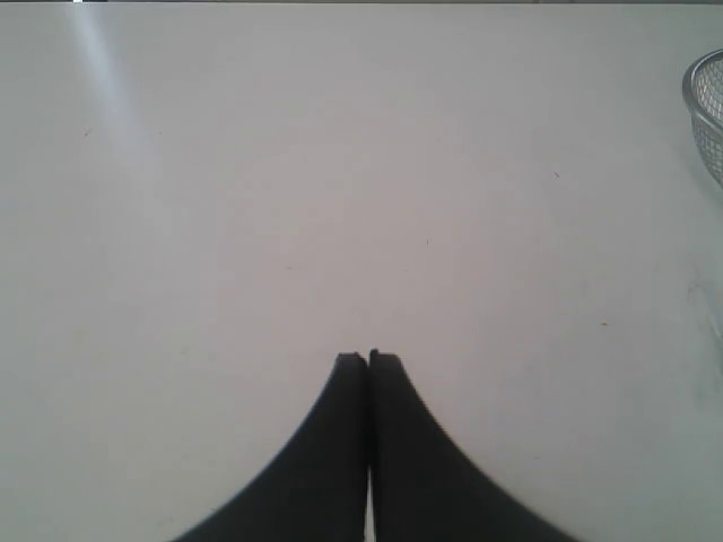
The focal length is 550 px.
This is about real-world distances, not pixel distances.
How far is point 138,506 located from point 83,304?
0.12 m

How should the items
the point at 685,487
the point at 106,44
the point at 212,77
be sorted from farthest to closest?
the point at 106,44 → the point at 212,77 → the point at 685,487

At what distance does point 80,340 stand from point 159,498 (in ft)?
0.33

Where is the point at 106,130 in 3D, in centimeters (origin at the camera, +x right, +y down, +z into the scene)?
(-20.3, -9.2, 44.9)

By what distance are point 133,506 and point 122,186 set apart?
23.2cm

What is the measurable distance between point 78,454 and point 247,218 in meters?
0.17

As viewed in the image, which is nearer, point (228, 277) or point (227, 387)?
point (227, 387)

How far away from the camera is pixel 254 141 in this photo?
434 mm

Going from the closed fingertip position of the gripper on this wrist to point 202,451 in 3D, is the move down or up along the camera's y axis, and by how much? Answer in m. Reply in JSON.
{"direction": "down", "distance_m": 0.056}

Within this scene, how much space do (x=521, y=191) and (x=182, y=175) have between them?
0.24 m

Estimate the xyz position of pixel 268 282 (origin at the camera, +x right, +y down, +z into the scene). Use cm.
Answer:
(-5.2, 2.1, 31.6)

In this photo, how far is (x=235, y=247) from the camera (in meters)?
0.34

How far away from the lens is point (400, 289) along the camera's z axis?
1.018 ft

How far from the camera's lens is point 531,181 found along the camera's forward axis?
38.7cm

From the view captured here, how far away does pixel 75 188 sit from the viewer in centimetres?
38.8

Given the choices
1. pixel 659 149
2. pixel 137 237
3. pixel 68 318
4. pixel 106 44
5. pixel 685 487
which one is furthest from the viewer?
pixel 106 44

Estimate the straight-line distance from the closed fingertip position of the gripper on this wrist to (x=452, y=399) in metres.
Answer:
0.15

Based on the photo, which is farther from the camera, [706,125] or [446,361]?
[706,125]

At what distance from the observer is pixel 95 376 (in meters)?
0.27

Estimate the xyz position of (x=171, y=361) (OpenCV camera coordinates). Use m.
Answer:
(-0.093, 0.057, 0.276)

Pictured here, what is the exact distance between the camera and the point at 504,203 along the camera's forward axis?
369 millimetres

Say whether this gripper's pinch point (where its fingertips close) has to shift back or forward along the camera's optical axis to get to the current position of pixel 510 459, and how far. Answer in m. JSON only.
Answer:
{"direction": "forward", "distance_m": 0.117}

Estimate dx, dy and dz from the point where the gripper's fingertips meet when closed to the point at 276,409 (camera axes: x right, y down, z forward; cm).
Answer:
(-4.0, 4.3, 13.5)

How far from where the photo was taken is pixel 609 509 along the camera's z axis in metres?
0.22

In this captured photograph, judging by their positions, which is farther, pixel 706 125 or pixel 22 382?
pixel 706 125

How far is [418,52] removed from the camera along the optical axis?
21.86 inches

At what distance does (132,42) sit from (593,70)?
1.509 ft
